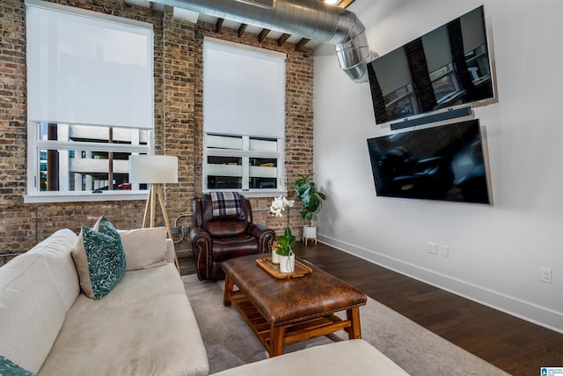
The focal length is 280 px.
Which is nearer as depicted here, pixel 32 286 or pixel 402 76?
pixel 32 286

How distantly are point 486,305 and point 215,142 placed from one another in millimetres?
4152

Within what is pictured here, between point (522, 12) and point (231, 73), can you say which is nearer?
point (522, 12)

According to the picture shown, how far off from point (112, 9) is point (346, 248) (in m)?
4.95

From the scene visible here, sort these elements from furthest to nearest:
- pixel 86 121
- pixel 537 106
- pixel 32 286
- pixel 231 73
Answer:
1. pixel 231 73
2. pixel 86 121
3. pixel 537 106
4. pixel 32 286

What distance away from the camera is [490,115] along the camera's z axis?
8.70ft

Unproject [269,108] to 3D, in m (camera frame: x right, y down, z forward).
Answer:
(-0.21, -1.42, 5.06)

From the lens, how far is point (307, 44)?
5195 millimetres

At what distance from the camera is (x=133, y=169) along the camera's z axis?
3061 mm

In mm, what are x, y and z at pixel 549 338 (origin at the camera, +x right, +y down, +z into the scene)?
(2029, 1140, 2135)

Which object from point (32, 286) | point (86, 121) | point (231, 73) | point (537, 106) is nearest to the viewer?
point (32, 286)

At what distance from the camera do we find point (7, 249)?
11.8 feet

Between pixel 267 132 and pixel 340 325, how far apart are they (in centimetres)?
376

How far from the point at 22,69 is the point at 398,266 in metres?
5.44

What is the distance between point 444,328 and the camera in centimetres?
227

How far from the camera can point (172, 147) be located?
4230mm

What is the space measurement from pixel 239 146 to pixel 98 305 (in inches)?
139

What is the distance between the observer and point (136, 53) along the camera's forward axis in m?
4.13

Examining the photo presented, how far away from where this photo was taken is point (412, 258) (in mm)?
3484

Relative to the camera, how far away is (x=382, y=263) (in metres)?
3.89

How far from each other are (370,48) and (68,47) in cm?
411

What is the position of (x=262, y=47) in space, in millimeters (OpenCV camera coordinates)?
(-332, -2457, 4949)

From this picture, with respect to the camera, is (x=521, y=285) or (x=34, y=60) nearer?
(x=521, y=285)
